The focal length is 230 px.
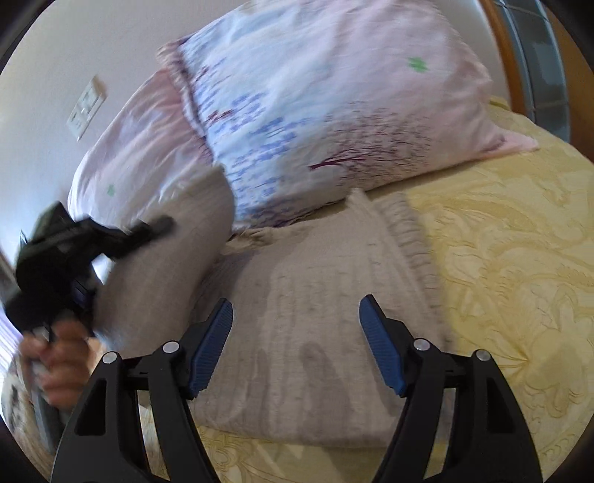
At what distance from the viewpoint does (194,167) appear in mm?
329

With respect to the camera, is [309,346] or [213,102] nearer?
[309,346]

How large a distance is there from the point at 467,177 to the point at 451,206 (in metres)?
0.061

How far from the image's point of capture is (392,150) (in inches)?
8.52

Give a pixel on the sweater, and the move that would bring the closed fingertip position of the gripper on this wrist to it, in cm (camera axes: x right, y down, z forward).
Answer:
[319,334], offset (1.4, 2.4, 1.0)

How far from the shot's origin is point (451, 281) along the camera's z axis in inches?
5.67

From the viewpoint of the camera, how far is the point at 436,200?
206mm

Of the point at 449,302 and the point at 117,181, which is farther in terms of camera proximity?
the point at 117,181

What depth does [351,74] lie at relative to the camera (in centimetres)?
19.1

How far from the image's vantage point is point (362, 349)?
4.70 inches

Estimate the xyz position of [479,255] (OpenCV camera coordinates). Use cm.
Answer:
(14.8, 1.2, 14.1)

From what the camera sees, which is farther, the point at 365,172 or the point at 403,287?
the point at 365,172

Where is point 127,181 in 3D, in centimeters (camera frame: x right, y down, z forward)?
(-30.0, -10.5, 31.2)

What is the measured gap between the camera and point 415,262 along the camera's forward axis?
0.147 m

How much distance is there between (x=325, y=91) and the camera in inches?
8.12

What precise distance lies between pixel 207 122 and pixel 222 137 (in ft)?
0.147

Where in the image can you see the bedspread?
(512,282)

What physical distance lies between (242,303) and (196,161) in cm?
25.5

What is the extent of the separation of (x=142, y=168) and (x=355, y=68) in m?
0.352
